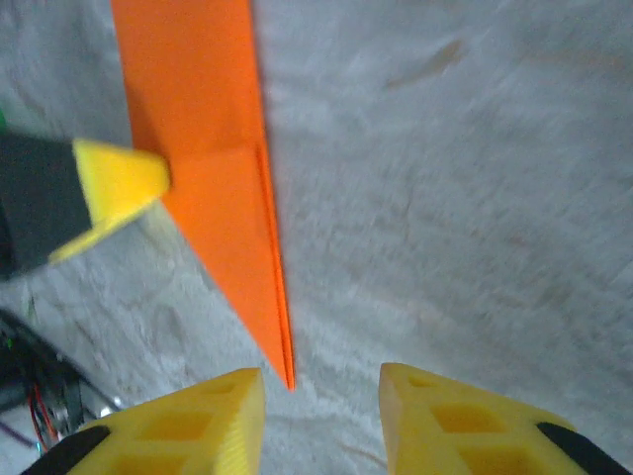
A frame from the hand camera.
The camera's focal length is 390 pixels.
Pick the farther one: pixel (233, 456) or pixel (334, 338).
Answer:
Pixel (334, 338), I'd say.
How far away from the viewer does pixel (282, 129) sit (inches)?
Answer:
Maybe 5.4 inches.
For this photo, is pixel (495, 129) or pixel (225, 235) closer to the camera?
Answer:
Pixel (495, 129), I think.
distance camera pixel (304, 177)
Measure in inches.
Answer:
Estimated at 5.3 inches.
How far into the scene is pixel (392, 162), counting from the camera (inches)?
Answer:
Around 4.5 inches.
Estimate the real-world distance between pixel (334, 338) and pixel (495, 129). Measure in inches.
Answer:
Estimated: 3.4 inches.
